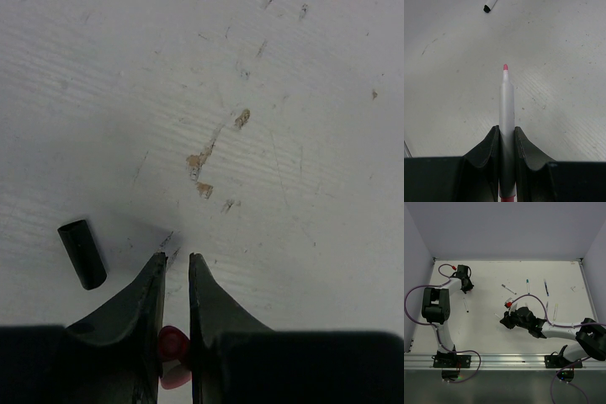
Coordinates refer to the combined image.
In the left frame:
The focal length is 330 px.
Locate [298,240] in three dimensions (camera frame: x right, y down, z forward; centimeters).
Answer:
(5.2, 2.1, 17.6)

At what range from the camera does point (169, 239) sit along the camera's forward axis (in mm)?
160

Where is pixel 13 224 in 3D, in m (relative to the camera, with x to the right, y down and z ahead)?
(-0.083, 0.010, 0.143)

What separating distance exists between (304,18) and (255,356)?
0.158 meters

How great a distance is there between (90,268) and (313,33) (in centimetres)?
14.9

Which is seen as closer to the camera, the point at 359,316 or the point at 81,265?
the point at 81,265

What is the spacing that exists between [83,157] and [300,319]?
0.481ft

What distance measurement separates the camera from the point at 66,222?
148 millimetres

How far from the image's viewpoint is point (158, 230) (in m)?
0.158

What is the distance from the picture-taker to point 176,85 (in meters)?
0.144

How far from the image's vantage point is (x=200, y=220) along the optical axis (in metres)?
0.161

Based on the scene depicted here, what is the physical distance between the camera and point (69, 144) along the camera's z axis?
0.460ft

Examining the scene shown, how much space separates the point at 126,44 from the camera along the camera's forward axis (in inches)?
5.35

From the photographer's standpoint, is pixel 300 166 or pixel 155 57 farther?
pixel 300 166

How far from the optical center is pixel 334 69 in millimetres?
158

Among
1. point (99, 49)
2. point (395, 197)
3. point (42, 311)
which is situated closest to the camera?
point (99, 49)

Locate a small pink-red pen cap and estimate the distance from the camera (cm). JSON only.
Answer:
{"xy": [170, 351], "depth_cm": 9.9}

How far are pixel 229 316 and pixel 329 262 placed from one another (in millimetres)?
123

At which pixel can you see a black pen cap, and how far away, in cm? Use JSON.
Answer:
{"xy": [82, 253], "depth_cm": 14.6}
